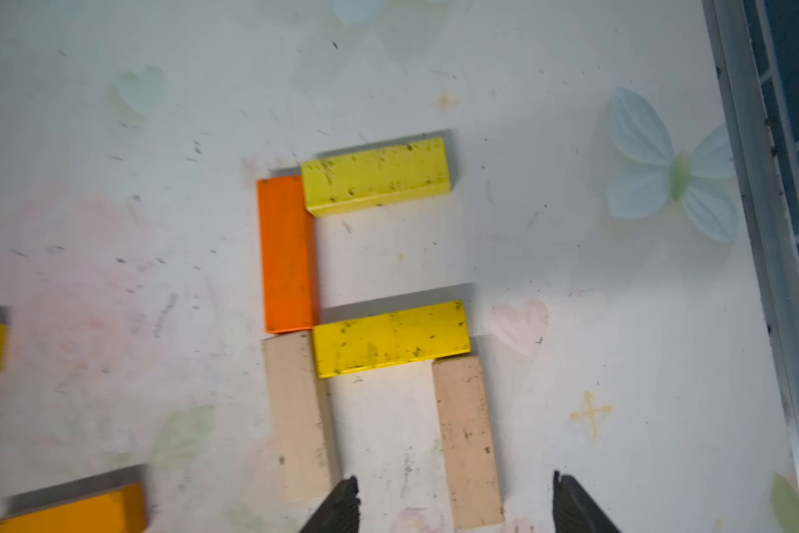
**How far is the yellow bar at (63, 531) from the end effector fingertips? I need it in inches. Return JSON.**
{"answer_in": 10.0}

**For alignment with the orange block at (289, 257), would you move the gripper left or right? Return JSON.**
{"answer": "left"}

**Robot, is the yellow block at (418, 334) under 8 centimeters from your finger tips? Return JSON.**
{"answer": false}

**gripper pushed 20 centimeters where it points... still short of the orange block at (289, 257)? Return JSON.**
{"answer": false}

